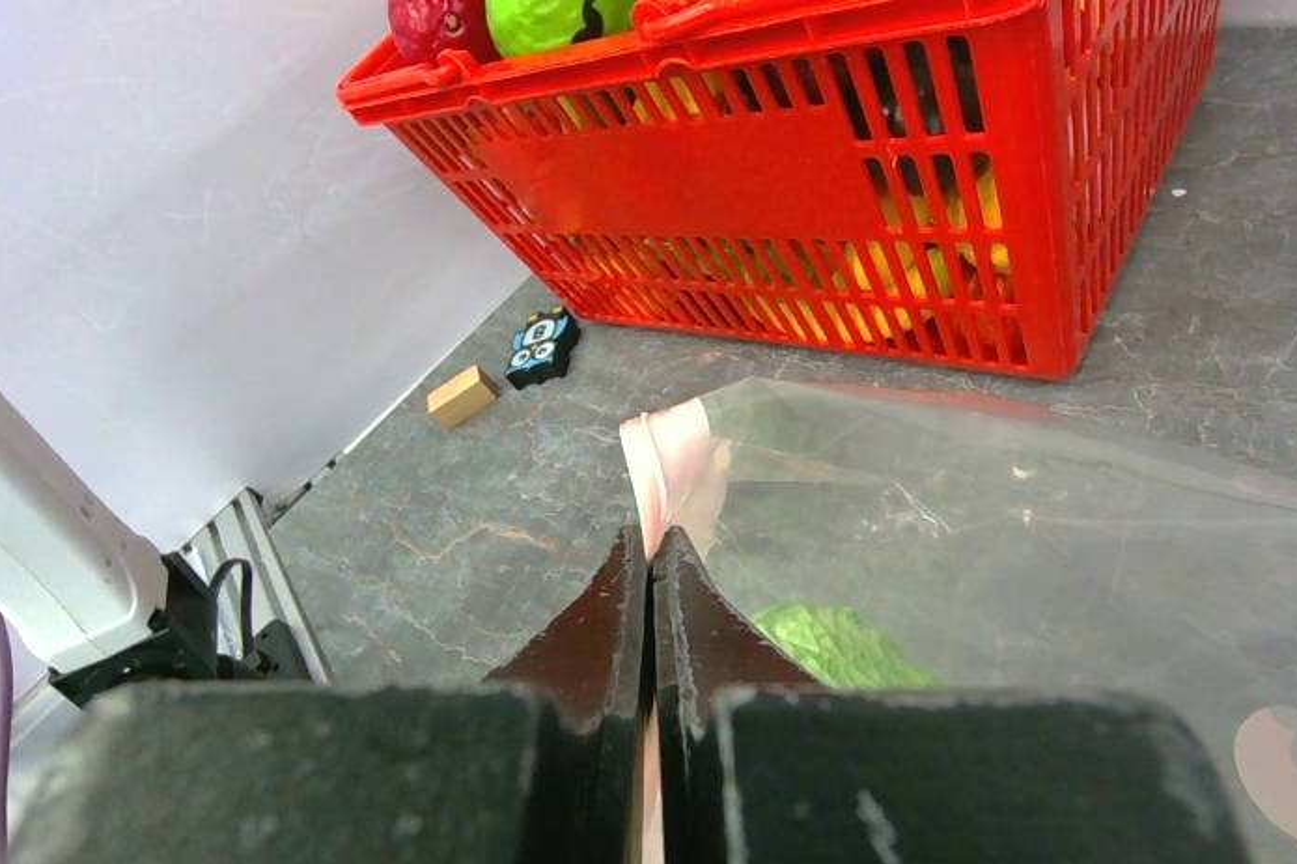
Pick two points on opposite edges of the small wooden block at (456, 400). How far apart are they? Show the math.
Physical size ≈ 5.6 cm
Edge pixels: (432, 416), (490, 379)
Apparent size = sqrt((490 - 432)^2 + (416 - 379)^2) = 69 px
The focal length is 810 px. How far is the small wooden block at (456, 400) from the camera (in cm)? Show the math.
Depth = focal length * physical size / apparent size = 810 * 5.6 / 69 = 65.7 cm
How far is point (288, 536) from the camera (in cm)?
67.6
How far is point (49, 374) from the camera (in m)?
0.636
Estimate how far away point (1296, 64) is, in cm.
46.8
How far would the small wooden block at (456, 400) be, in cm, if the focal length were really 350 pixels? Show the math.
Depth = focal length * physical size / apparent size = 350 * 5.6 / 69 = 28.4 cm
